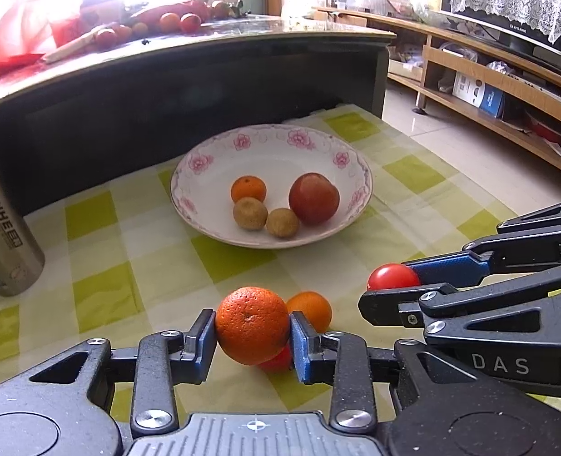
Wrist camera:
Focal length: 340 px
<question>Depth-wise, which is further back, the big orange citrus at <251, 324> or point <72, 86>?</question>
<answer>Point <72, 86>.</answer>
<question>Which is the more faraway one, point <188, 314> or point <392, 107>?</question>
<answer>Point <392, 107>.</answer>
<question>what's the real distance point <202, 229> to the big orange citrus at <251, 324>
I need it in millimetres.</question>
<answer>134 millimeters.</answer>
<question>What's the range from the camera to point <510, 343>? I need it in millimetres.</question>
<answer>72 millimeters.</answer>
<question>How far is point <82, 42> from where the picture was taken? I need it in millimetres.</question>
<answer>358 millimeters.</answer>
<question>How much distance separates the camera from point <459, 210>? I need it in millimetres.</question>
<answer>314 millimeters.</answer>
<question>What is the Euclidean distance between point <510, 343> and point <72, 86>? I need it in millimetres.</question>
<answer>357 millimeters.</answer>
